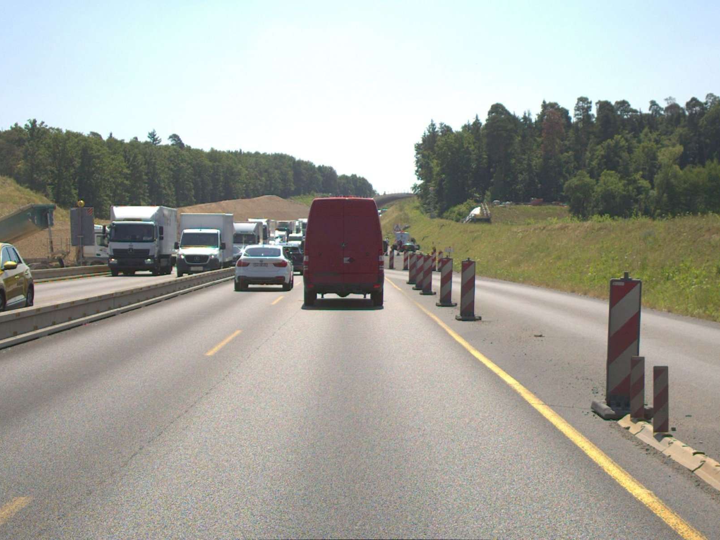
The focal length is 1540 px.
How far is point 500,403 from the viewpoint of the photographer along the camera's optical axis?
1489 centimetres

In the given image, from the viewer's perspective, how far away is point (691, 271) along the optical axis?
5312 centimetres

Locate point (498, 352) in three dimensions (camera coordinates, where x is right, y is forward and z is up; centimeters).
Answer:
(196, 2183, -116)

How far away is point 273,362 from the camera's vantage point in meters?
19.8

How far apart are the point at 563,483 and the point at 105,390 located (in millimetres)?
7129

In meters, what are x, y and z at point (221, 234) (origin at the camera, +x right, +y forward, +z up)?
(-6.60, 73.25, 1.67)

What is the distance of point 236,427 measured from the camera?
12898 millimetres

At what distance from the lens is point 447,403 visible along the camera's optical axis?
48.7ft

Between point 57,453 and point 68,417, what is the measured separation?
7.84 ft

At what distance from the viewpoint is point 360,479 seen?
9.98 meters

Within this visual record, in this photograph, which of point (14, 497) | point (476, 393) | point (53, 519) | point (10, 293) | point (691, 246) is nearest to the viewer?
point (53, 519)

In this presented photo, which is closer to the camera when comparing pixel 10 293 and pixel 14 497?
pixel 14 497

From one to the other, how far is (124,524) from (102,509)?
54cm

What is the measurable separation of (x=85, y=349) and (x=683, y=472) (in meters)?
13.0

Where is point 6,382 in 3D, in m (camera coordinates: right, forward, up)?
(-3.87, 16.92, -1.22)

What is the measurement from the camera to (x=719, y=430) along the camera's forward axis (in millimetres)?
12940

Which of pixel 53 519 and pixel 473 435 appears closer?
pixel 53 519

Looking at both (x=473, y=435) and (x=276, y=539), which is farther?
(x=473, y=435)

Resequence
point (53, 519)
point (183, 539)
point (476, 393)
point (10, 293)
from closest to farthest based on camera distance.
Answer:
point (183, 539) < point (53, 519) < point (476, 393) < point (10, 293)

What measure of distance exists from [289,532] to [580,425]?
5.43m

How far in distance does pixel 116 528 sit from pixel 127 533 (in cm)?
17

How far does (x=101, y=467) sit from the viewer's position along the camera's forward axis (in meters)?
10.7

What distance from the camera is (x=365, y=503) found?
360 inches
